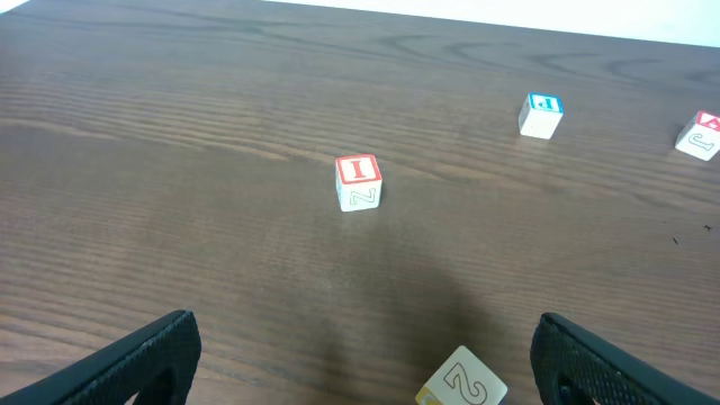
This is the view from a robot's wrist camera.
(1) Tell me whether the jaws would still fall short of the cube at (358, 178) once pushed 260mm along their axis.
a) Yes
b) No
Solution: b
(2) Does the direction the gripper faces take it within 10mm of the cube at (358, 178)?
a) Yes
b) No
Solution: b
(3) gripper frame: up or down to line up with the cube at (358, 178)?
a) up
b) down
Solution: b
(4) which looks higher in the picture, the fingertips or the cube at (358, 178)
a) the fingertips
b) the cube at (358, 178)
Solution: b
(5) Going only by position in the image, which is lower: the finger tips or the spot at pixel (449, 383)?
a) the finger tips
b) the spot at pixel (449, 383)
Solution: b
